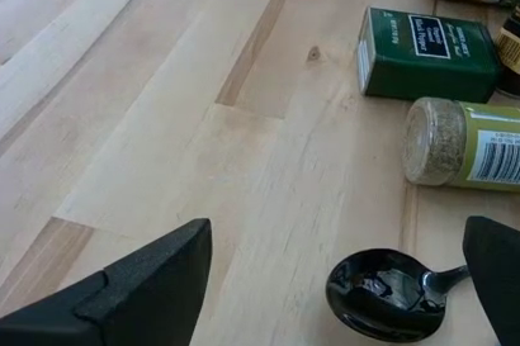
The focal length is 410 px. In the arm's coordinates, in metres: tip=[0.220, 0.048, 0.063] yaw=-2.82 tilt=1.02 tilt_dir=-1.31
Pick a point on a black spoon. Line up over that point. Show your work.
Black spoon: at (381, 295)
Where the gripper would land: (309, 325)
Error right in the image ~ 0.025 m
Error up in the image ~ 0.004 m
Image right, in the arm's axes = (cos(yaw), sin(yaw)) = (cos(-2.82), sin(-2.82)) = (-0.949, -0.316)
Image up, in the arm's axes = (-sin(yaw), cos(yaw)) = (0.316, -0.949)
Move = error right * image right + error up * image up = 0.025 * (-0.949, -0.316) + 0.004 * (0.316, -0.949) = (-0.022, -0.012) m
Goal = tip + move = (0.220, 0.048) + (-0.022, -0.012) = (0.198, 0.036) m
Length of the move = sqrt((-0.022)**2 + (-0.012)**2) = 0.025 m
Already lined up (within 0.02 m)? 0.025 >= 0.02, so no
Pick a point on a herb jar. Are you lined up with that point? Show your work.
Herb jar: at (501, 150)
Where the gripper would land: (309, 325)
Error right in the image ~ 0.088 m
Error up in the image ~ 0.072 m
Image right, in the arm's axes = (cos(yaw), sin(yaw)) = (cos(-2.82), sin(-2.82)) = (-0.949, -0.316)
Image up, in the arm's axes = (-sin(yaw), cos(yaw)) = (0.316, -0.949)
Move = error right * image right + error up * image up = 0.088 * (-0.949, -0.316) + 0.072 * (0.316, -0.949) = (-0.061, -0.096) m
Goal = tip + move = (0.220, 0.048) + (-0.061, -0.096) = (0.159, -0.048) m
Length of the move = sqrt((-0.061)**2 + (-0.096)**2) = 0.114 m
Lined up (within 0.02 m)? 0.114 >= 0.02, so no
